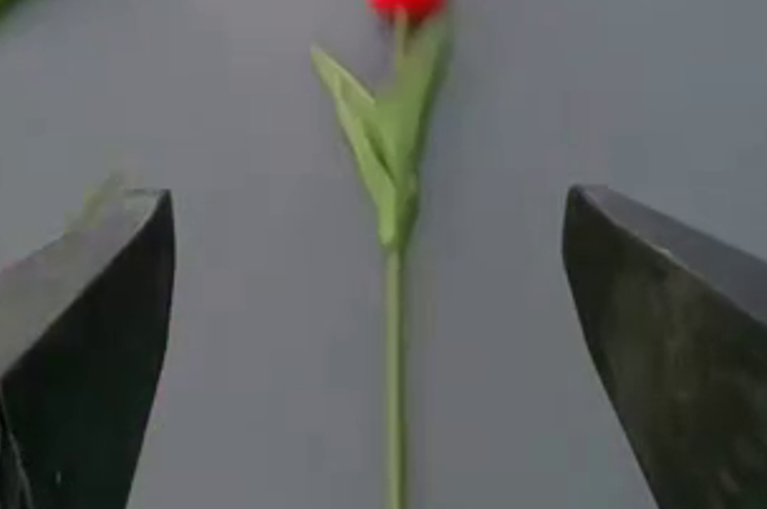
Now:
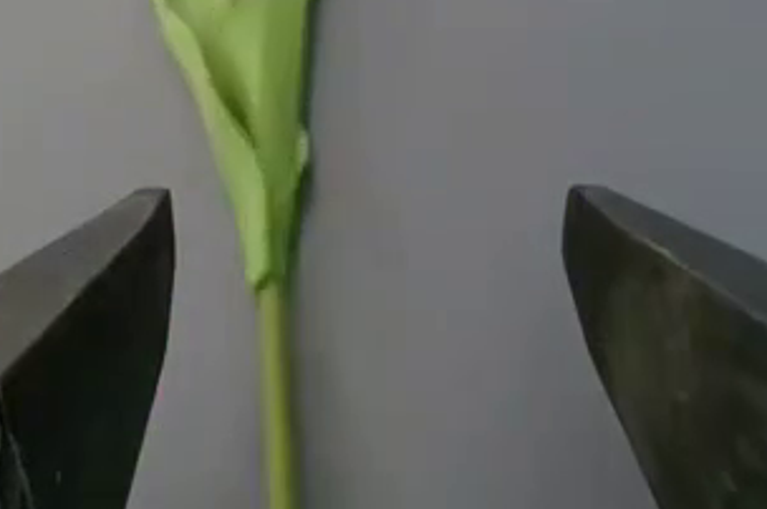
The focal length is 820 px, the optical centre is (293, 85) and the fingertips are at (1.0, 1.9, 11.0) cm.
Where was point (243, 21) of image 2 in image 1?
[387, 116]
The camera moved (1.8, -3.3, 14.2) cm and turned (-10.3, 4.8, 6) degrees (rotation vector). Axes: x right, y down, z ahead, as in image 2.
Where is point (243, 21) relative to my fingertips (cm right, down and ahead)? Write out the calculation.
Same point in image 1: (387, 116)
Lens distortion: small
Without the rotation = (387, 116) rotated by (10.3, -4.8, -6) degrees = (313, -38)
Parallax in x = 313 - 243 = 70 px
Pixels from centre = 313 - 293 = 20 px
Depth = (focal length * move right - pixels from centre * move ahead) / parallax = (820 * 1.8 - 20 * 14.2) / 70 = (1476 - 284) / 70 = 1192 / 70 = 17.0 cm
Right of the camera = (x - centre x) * depth / focal length = (243 - 293) * 17.0 / 820 = -1.0 cm
Down from the camera = (y - centre y) * depth / focal length = (21 - 85) * 17.0 / 820 = -1.3 cm
From the fingertips = (right, down, depth) - fingertips = (-1.0, -1.3, 17.0) - (1.0, 1.9, 11.0) = (-2.0, -3.2, 6.0) cm
Is that point where the fingertips would close? no
